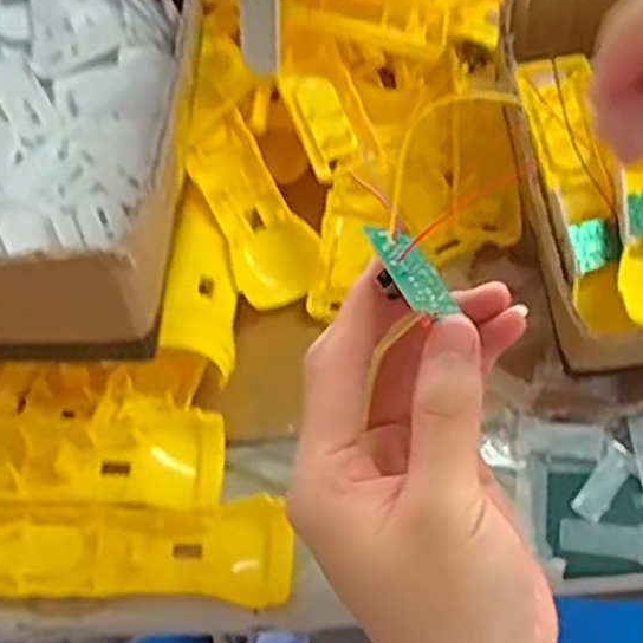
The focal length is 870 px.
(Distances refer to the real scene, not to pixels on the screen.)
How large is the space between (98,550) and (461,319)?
252 mm

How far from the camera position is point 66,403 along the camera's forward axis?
0.49 metres

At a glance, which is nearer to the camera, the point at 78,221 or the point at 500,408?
the point at 78,221

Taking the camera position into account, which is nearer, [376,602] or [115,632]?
[376,602]

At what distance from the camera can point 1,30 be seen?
442 mm

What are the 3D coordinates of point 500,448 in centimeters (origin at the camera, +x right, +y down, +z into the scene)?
(9.8, 7.0, 46.5)

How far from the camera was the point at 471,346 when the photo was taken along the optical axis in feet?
0.86

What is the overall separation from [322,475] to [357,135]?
1.036ft

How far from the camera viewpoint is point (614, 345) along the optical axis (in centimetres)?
40.9

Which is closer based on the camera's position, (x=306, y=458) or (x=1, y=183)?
(x=306, y=458)

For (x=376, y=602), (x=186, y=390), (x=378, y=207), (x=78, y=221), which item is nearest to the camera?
(x=376, y=602)

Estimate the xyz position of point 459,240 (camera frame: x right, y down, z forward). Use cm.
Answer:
(8.5, -4.9, 52.8)

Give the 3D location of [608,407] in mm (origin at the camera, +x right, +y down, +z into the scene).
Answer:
(160, 48, 467)

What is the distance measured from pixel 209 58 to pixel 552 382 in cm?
26.6

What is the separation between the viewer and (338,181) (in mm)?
533

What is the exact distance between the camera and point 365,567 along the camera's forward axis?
25.0cm

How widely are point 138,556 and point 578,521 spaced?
0.23m

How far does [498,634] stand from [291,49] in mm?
373

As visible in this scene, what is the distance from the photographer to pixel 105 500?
17.09 inches

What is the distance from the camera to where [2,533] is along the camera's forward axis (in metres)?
0.44

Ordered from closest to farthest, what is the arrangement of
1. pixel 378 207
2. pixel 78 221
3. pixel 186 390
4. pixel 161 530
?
1. pixel 78 221
2. pixel 161 530
3. pixel 186 390
4. pixel 378 207

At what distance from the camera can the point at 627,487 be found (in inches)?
17.96

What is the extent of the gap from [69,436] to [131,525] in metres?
0.05
